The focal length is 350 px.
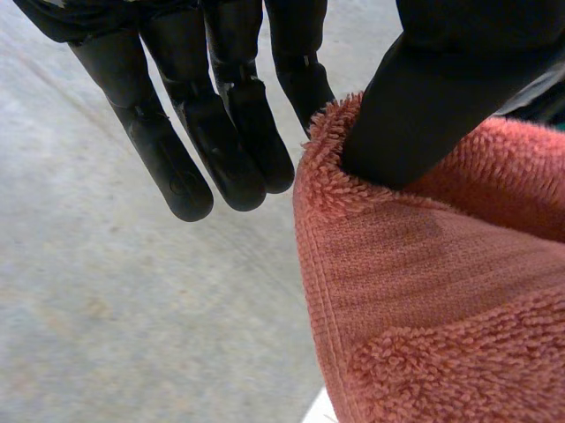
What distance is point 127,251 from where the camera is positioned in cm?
62.9

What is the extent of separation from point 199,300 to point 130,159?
0.308 metres

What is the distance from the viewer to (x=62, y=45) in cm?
70.5

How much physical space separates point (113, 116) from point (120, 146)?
68 millimetres

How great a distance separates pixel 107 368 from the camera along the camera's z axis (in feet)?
1.871

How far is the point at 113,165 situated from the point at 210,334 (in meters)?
0.371

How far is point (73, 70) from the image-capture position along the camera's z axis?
2.288 feet

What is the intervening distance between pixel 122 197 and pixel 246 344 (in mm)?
360

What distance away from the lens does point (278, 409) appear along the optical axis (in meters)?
0.622

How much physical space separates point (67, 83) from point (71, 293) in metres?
0.417

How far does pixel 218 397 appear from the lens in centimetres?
60.1

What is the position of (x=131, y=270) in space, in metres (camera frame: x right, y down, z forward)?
(-0.273, 0.102, 0.622)

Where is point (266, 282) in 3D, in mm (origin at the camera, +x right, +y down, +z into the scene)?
(-34, 133, 680)

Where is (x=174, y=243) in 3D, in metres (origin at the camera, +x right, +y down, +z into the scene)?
(-0.206, 0.055, 0.655)

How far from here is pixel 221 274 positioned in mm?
662

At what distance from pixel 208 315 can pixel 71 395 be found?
242 millimetres

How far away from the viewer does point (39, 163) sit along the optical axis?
2.068 feet

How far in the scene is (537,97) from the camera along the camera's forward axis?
548 mm
